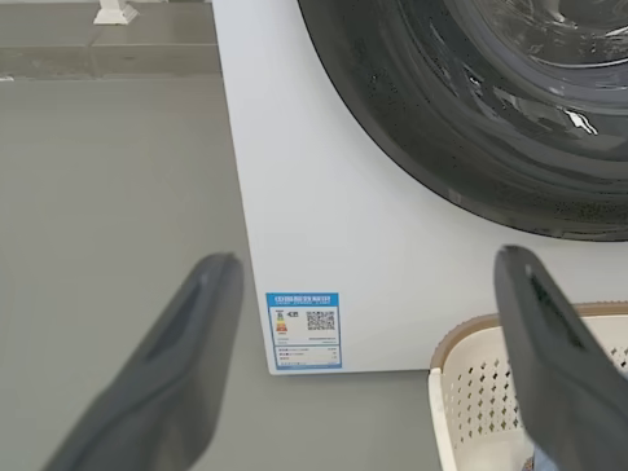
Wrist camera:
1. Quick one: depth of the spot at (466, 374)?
56.0 cm
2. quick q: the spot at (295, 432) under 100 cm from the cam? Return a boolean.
True
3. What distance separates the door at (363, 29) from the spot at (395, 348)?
33.3 cm
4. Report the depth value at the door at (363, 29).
40.3 cm
